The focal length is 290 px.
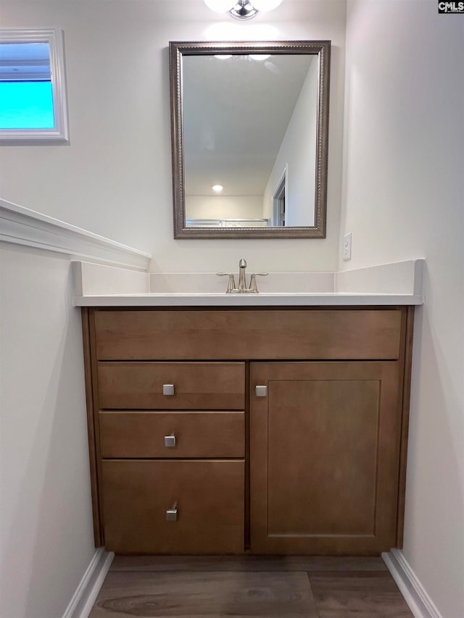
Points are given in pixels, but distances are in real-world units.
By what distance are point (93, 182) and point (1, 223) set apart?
1.04 meters

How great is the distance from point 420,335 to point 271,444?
1.83ft

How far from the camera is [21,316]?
0.63 metres

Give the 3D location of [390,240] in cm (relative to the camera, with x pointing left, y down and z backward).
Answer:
(-55, -24, -100)

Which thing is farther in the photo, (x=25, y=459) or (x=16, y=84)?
(x=16, y=84)

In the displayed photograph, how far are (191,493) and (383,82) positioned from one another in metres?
1.56

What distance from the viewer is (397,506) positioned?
916 mm

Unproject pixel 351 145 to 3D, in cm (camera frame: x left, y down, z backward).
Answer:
(-55, -74, -131)

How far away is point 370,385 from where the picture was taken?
89cm

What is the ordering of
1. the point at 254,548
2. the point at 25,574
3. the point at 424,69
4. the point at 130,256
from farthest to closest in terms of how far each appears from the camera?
the point at 130,256
the point at 254,548
the point at 424,69
the point at 25,574

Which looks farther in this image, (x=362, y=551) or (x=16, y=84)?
(x=16, y=84)

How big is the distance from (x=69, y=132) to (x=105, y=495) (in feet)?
5.26

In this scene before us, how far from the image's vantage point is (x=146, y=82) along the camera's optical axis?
4.58 feet

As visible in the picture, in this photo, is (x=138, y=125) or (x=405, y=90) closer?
(x=405, y=90)

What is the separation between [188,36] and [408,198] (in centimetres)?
129

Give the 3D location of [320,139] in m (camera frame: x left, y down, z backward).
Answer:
(-0.43, -0.83, -1.40)

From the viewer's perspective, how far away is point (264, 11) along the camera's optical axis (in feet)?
4.34

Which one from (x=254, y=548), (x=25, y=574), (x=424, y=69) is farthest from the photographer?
(x=254, y=548)

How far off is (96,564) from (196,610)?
35cm

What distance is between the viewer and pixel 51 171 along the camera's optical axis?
4.76 feet

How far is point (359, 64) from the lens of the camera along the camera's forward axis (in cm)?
123

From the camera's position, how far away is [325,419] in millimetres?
906

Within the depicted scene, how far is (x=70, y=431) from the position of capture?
0.81 meters
